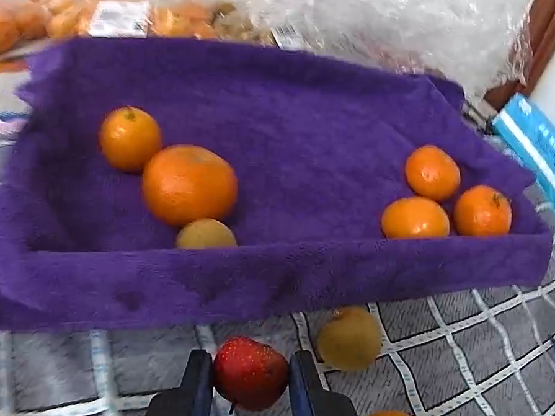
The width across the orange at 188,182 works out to 4cm.
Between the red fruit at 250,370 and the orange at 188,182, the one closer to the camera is the red fruit.
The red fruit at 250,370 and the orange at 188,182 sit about 8cm from each other.
